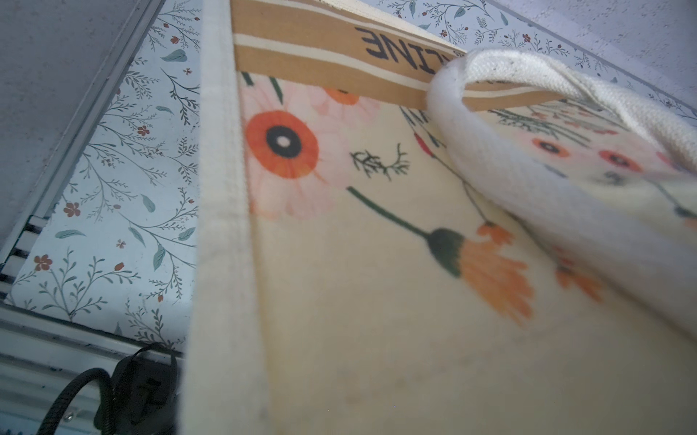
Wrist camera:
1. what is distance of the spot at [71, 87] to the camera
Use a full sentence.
The z-distance from the camera to the spot at [71, 87] is 33.6 centimeters.
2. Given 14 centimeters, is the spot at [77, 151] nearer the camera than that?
No
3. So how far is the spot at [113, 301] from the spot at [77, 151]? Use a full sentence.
The 3D distance between the spot at [113, 301] and the spot at [77, 151] comes to 18.9 centimeters.
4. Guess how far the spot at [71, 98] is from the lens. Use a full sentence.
The spot at [71, 98] sits 34.0 centimeters from the camera.
